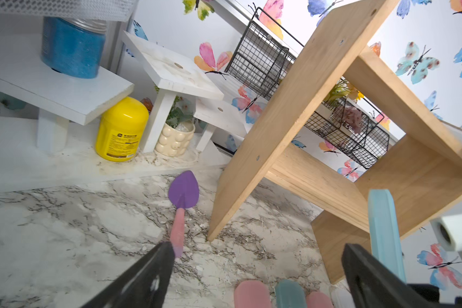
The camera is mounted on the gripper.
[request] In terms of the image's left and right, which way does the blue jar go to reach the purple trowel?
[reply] Right
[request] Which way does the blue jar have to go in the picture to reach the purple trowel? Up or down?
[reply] Down
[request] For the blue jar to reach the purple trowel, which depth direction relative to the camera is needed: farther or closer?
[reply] Farther
